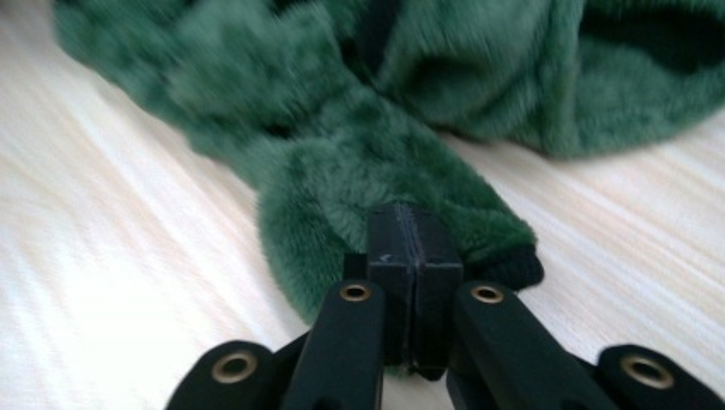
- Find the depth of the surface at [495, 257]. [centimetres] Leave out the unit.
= 9.2
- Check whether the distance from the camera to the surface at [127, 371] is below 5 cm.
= no
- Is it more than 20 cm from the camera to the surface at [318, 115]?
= no
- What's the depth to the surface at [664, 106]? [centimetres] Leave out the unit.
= 14.9
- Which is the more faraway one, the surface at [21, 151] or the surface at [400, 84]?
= surface at [21, 151]
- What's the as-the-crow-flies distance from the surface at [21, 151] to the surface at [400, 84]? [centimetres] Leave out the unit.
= 16.0
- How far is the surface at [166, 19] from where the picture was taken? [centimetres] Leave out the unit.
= 14.0
